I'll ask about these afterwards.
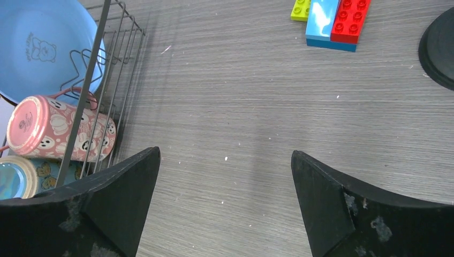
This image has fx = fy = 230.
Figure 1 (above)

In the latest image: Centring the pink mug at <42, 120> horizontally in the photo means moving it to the right.
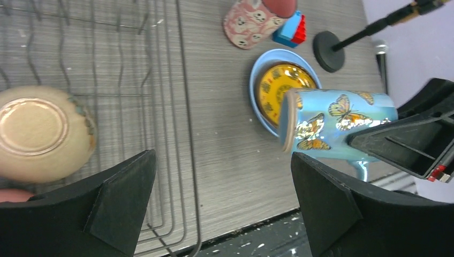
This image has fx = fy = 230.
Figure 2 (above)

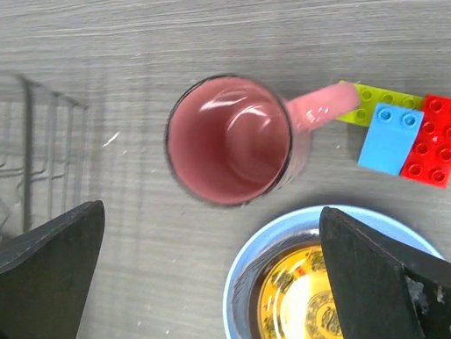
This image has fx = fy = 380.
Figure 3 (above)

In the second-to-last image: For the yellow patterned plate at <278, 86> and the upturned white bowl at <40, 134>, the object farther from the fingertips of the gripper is the yellow patterned plate.
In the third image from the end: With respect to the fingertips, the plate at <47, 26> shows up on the left side of the frame.
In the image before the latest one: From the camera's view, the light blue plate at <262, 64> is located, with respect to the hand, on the right.
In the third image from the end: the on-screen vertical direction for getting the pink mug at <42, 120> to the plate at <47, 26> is up
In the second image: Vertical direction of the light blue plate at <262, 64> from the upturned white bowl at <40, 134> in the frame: up
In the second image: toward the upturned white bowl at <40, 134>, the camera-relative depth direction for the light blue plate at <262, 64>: closer
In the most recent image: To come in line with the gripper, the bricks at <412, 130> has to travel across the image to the left.
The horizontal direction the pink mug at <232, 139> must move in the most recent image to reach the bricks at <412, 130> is right.
